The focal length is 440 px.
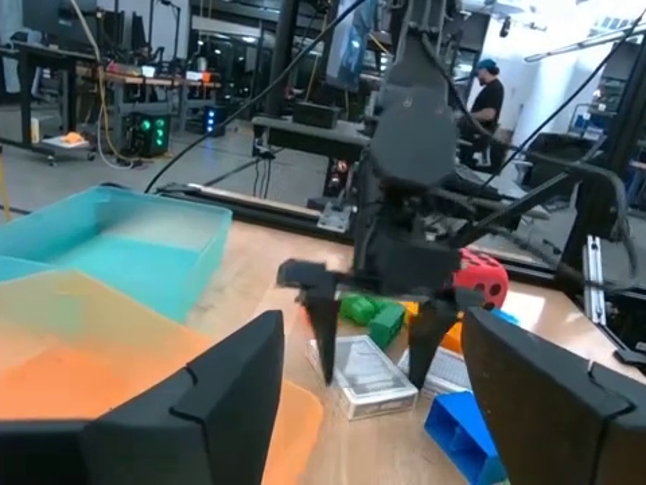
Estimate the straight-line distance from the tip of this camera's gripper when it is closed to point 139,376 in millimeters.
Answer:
290

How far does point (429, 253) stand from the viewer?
1.026 ft

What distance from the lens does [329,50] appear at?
3.922 ft

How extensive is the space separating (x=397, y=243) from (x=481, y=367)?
217mm

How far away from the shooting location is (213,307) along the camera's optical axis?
1.577 feet

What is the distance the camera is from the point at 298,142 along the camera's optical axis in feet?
3.794

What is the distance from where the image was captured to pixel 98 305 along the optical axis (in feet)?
1.133

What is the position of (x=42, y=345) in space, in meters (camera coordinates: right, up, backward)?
(-0.229, -0.084, -0.356)

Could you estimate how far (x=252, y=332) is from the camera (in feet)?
0.298

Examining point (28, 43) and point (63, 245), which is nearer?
point (63, 245)

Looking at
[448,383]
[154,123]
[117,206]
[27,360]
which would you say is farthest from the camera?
[154,123]

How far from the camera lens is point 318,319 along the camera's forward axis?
359 mm

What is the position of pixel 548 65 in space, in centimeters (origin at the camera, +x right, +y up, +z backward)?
(236.9, 185.7, -451.9)

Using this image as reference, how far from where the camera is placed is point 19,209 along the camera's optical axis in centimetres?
270.7

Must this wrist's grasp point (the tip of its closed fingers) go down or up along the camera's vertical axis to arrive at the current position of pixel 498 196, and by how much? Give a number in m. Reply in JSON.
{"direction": "up", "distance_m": 0.132}

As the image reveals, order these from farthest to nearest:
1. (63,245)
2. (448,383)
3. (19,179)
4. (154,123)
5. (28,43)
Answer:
1. (154,123)
2. (28,43)
3. (19,179)
4. (63,245)
5. (448,383)

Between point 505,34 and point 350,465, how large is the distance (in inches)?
206.06

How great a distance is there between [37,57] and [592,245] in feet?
13.918

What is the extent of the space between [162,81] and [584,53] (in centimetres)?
429.1

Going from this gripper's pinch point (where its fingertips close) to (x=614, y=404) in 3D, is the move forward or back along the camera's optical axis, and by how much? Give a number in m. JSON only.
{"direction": "back", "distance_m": 0.050}

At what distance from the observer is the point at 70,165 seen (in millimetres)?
3736

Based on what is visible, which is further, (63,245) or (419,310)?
(63,245)

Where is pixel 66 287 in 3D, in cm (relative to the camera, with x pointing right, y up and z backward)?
(-20.7, -3.7, -35.4)

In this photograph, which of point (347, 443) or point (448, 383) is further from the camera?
point (448, 383)

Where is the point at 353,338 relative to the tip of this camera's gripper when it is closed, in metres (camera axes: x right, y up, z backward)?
(0.019, -0.076, -0.328)

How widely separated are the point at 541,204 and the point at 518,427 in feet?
2.338

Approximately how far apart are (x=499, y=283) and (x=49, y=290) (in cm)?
47.8
